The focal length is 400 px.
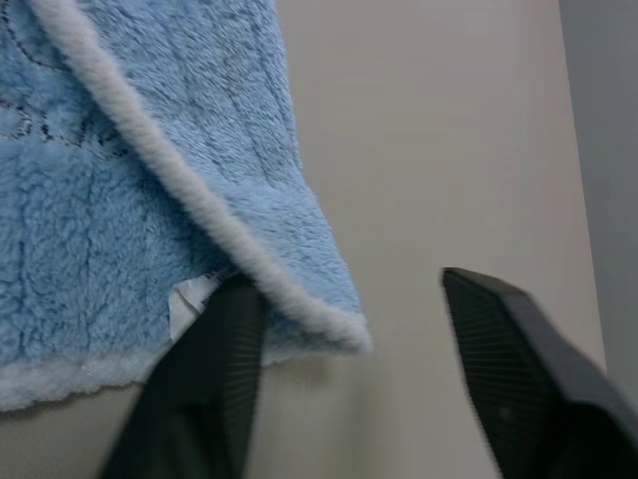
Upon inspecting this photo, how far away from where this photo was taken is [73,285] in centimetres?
7.8

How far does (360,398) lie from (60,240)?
9.8 centimetres

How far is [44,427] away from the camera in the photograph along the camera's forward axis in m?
0.081

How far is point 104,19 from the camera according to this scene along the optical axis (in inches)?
3.37

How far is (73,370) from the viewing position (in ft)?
0.256

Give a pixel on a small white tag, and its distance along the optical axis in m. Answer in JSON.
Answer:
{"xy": [188, 298], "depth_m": 0.091}

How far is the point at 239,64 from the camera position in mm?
111

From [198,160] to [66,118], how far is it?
0.028 meters

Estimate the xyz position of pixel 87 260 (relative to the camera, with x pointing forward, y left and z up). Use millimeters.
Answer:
(80, 47, -4)

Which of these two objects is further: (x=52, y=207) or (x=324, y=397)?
(x=324, y=397)

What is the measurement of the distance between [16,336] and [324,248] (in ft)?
0.242

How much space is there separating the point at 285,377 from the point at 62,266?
6.6 cm

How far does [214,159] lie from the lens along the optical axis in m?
0.101

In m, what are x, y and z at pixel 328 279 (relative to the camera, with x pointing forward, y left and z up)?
(0.108, -0.004, -0.011)

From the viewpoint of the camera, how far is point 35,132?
0.078 metres

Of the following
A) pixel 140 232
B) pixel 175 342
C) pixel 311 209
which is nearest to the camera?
pixel 175 342

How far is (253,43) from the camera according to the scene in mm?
114

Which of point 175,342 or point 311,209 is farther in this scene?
point 311,209
